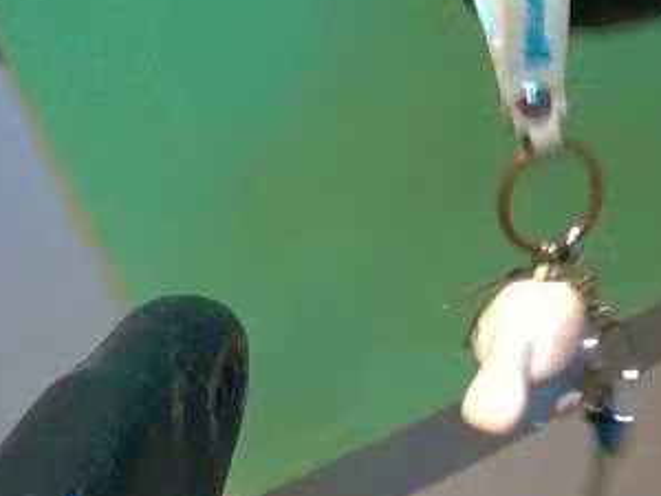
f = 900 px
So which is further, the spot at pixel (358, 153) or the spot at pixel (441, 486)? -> The spot at pixel (441, 486).
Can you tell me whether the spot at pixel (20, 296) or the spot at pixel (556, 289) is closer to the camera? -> The spot at pixel (556, 289).
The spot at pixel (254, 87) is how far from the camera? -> Roughly 34.5cm.
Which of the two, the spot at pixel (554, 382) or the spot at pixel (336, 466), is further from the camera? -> The spot at pixel (336, 466).
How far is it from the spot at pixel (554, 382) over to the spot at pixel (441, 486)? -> Roughly 30.1cm.
